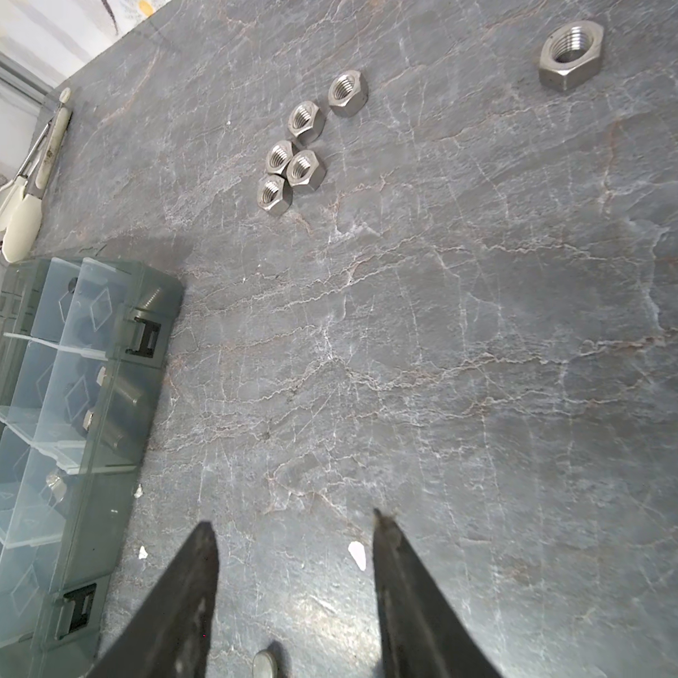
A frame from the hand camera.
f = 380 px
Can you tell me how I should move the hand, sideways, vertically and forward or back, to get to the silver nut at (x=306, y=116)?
1.4 centimetres to the right / 8.8 centimetres up / 24.5 centimetres forward
